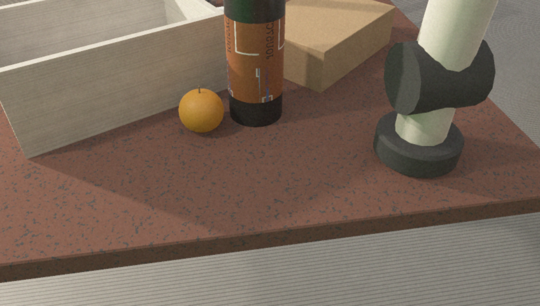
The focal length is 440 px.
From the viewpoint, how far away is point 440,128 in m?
0.515

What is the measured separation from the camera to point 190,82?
64.3 cm

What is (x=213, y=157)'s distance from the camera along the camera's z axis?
1.850 feet

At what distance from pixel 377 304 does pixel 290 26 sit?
1040mm

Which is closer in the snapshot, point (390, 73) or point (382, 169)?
point (390, 73)

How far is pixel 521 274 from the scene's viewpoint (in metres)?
1.515

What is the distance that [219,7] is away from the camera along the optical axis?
86.6cm

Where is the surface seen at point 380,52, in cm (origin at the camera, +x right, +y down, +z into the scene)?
(19.8, -17.9, 79.1)

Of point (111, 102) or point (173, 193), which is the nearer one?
point (173, 193)

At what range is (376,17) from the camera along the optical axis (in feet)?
2.419

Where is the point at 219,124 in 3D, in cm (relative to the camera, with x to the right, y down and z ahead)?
(-7.1, -4.0, 61.8)

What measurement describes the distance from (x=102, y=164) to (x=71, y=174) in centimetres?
3.8

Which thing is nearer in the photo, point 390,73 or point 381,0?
point 390,73

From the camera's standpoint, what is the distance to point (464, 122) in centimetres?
62.9

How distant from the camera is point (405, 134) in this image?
21.02 inches

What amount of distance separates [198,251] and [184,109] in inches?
7.53

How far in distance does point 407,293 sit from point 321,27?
106.4 cm
